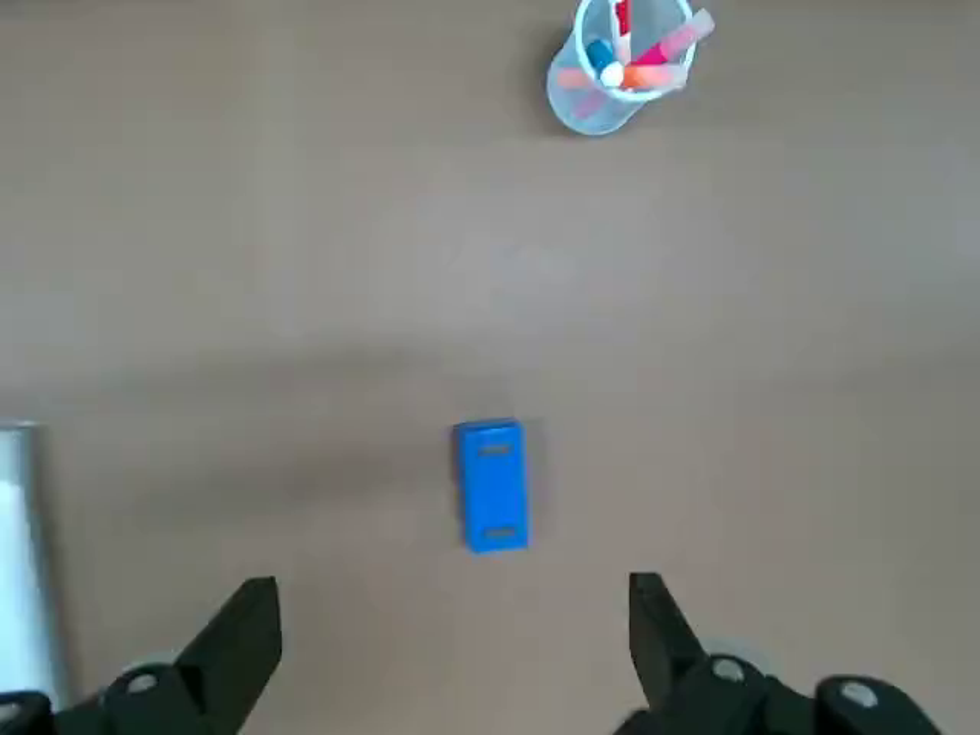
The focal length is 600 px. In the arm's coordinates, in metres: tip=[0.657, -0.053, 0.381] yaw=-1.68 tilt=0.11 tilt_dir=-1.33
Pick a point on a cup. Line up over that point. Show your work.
Cup: pixel (610, 94)
Going straight down, the gripper lands at: (438, 400)
Gap right in the image ≈ 0.124 m
Gap up in the image ≈ 0.233 m
Image right, in the arm's axes = (cos(yaw), sin(yaw)) = (cos(-1.68), sin(-1.68)) = (-0.109, -0.994)
Image up, in the arm's axes = (-sin(yaw), cos(yaw)) = (0.994, -0.109)
Move = gap right · image right + gap up · image up = 0.124 · (-0.109, -0.994) + 0.233 · (0.994, -0.109) = (0.218, -0.149) m
Target = tip + move = (0.657, -0.053) + (0.218, -0.149) = (0.875, -0.202) m
Distance to move = √(0.218² + (-0.149)²) = 0.264 m
Lined up to begin with (within 0.02 m)? 0.264 ≥ 0.02, so no
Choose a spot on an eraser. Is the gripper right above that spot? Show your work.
Eraser: pixel (496, 486)
Going straight down, the gripper lands at: (438, 400)
Gap right in the image ≈ 0.047 m
Gap up in the image ≈ -0.069 m
Image right, in the arm's axes = (cos(yaw), sin(yaw)) = (cos(-1.68), sin(-1.68)) = (-0.109, -0.994)
Image up, in the arm's axes = (-sin(yaw), cos(yaw)) = (0.994, -0.109)
Move = gap right · image right + gap up · image up = 0.047 · (-0.109, -0.994) + (-0.069) · (0.994, -0.109) = (-0.074, -0.039) m
Target = tip + move = (0.657, -0.053) + (-0.074, -0.039) = (0.583, -0.092) m
Distance to move = √((-0.074)² + (-0.039)²) = 0.084 m
Lined up (within 0.02 m)? 0.084 ≥ 0.02, so no
